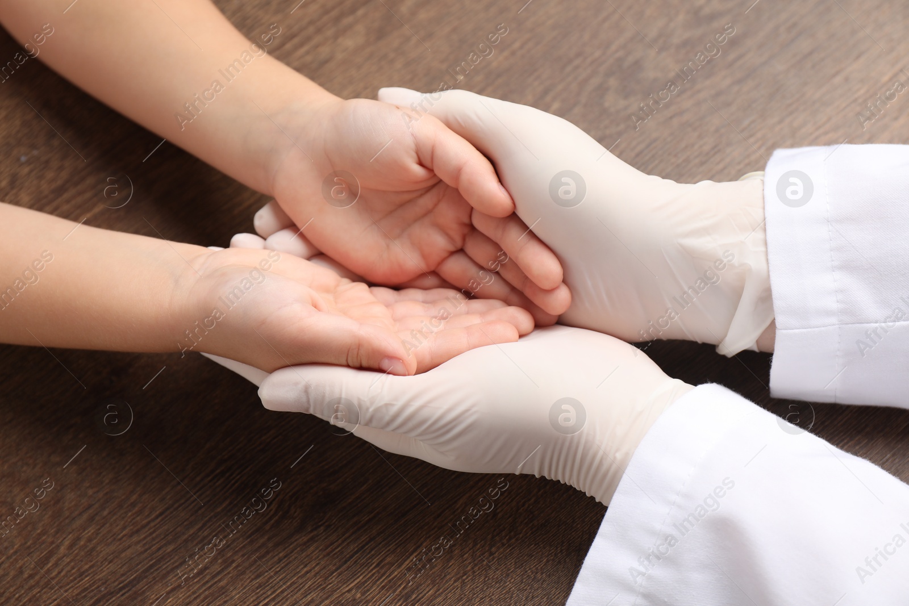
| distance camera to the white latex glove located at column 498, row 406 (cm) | 26.4 |
